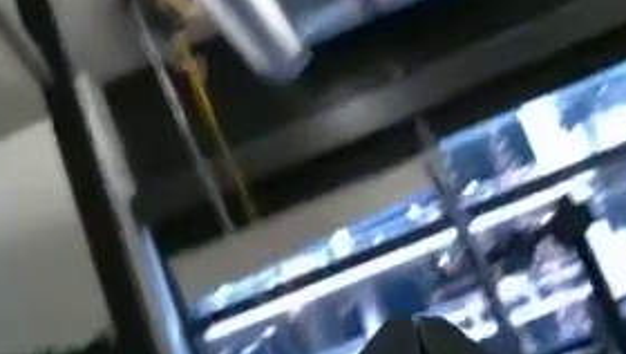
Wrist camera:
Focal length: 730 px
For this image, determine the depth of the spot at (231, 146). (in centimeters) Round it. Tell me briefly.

The camera is separated from the spot at (231, 146) by 328 centimeters.

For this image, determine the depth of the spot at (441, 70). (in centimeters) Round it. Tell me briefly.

The camera is separated from the spot at (441, 70) by 309 centimeters.

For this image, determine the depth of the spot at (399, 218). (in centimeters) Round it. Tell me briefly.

The camera is separated from the spot at (399, 218) by 319 centimeters.

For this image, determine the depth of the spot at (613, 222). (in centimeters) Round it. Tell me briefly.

The camera is separated from the spot at (613, 222) by 305 centimeters.

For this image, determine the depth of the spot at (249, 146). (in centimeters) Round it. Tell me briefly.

The camera is separated from the spot at (249, 146) by 326 centimeters.

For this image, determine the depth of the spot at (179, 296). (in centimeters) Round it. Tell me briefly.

The camera is separated from the spot at (179, 296) by 338 centimeters.

